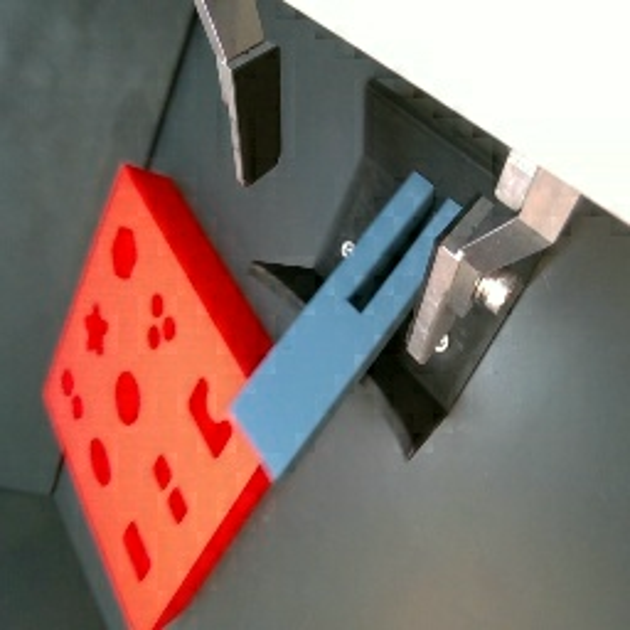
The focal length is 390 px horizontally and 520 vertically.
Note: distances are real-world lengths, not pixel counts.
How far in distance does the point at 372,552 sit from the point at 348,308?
14.6 cm

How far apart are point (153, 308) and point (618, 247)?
12.32 inches

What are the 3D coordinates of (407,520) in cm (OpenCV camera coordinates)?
(6.7, 10.2, 25.8)

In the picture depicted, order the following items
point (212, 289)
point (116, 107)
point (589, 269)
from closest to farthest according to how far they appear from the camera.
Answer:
point (589, 269) → point (212, 289) → point (116, 107)

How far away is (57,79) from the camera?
345 millimetres

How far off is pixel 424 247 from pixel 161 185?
0.827ft

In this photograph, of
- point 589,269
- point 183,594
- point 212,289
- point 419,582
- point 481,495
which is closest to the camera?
point 589,269

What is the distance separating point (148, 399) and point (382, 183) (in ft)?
0.747

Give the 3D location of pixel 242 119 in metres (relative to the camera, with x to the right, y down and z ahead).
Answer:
(-0.026, -0.060, 0.155)

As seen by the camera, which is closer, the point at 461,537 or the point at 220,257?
the point at 461,537

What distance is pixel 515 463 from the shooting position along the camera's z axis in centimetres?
22.3

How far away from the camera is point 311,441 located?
0.195m

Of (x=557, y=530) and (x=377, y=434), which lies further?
(x=377, y=434)

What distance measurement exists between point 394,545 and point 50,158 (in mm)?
400

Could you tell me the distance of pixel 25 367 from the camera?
0.442m

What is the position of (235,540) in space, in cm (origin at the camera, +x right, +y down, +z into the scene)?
(-6.4, 14.8, 34.1)

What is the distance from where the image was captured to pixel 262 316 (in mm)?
319

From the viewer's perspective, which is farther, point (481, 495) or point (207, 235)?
point (207, 235)

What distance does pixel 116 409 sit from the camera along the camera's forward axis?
34.7 cm

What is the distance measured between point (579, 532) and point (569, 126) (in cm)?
21.1

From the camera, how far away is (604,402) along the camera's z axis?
20.0 cm

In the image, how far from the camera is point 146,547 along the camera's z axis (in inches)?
12.94

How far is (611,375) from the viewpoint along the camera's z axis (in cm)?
19.8
